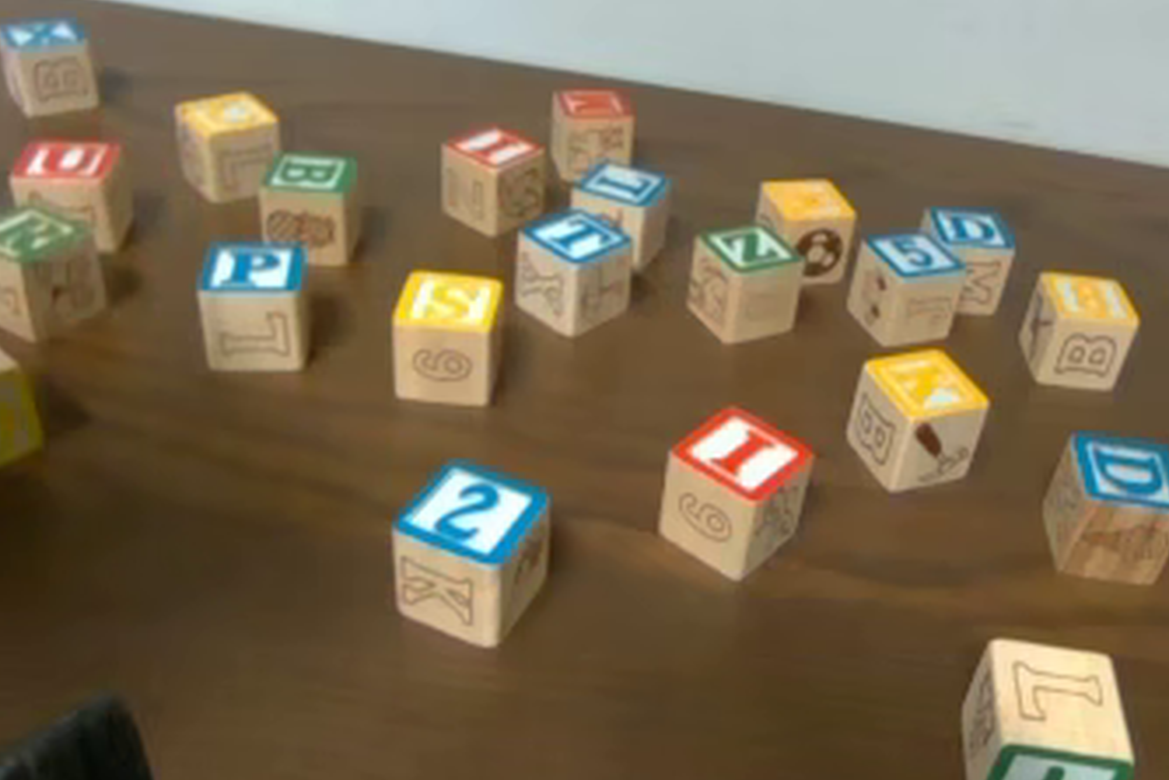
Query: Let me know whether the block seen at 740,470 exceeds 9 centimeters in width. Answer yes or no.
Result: no
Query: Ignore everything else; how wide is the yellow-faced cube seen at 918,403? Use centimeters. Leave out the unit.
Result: 3.9
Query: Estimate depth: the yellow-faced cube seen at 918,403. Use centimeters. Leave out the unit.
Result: 34.4
